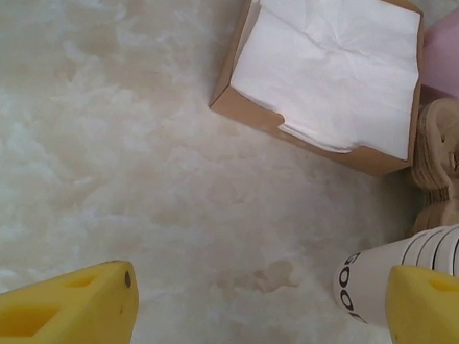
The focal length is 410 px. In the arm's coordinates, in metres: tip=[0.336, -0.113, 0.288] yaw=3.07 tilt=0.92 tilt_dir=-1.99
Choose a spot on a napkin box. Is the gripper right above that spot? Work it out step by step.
Napkin box: pixel (329, 68)
Spot straight below the gripper: (118, 293)
Offset right in the picture: about 0.175 m
Offset up in the picture: about 0.223 m
Picture right, in the arm's axes = (cos(yaw), sin(yaw)) = (cos(3.07), sin(3.07)) = (-0.997, 0.072)
Picture up, in the arm's axes = (-sin(yaw), cos(yaw)) = (-0.072, -0.997)
Move = offset right * picture right + offset up * picture up = 0.175 * (-0.997, 0.072) + 0.223 * (-0.072, -0.997) = (-0.191, -0.210) m
Goal = tip + move = (0.336, -0.113) + (-0.191, -0.210) = (0.145, -0.323) m
Distance to move = sqrt((-0.191)^2 + (-0.210)^2) = 0.284 m
Lined up (within 0.02 m)? 0.284 >= 0.02, so no
